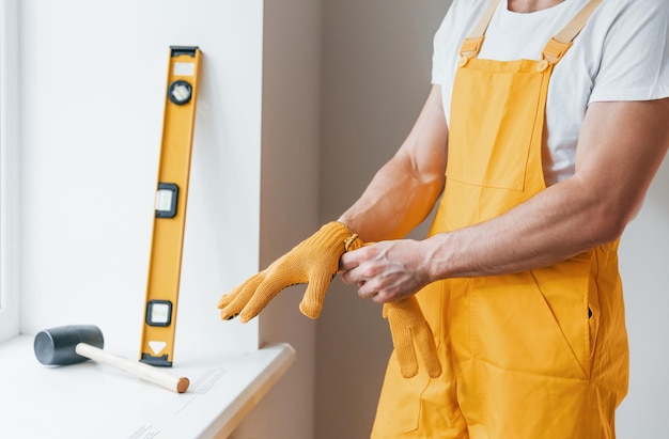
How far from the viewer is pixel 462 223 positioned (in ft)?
4.28

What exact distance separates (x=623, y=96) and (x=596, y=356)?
0.41 metres

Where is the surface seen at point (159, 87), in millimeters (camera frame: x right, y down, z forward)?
(-378, -287, 1599)

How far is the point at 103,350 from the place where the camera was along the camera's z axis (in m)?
1.49

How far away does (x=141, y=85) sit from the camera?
1609 millimetres

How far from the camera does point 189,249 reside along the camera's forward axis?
1.62m

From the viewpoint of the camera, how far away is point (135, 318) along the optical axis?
1.68 meters

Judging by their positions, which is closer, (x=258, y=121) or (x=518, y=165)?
(x=518, y=165)

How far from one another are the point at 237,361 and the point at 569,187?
79 centimetres

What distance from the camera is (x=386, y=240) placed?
1334mm

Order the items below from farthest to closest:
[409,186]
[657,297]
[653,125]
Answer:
[657,297] > [409,186] > [653,125]

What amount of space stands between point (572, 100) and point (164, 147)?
0.82m

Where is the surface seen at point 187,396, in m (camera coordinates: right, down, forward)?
(-0.27, 0.33, 1.37)

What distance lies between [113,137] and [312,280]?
0.68m

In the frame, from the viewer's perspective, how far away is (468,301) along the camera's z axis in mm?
1282

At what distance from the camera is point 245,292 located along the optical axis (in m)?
1.24

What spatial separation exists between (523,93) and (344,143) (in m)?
0.82

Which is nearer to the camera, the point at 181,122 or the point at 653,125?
the point at 653,125

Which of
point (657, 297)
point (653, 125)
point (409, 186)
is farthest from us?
point (657, 297)

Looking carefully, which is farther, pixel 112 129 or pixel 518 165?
pixel 112 129

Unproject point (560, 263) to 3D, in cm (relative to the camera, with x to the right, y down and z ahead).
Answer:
(37, 7, 122)

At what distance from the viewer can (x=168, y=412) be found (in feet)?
4.25

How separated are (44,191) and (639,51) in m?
1.29
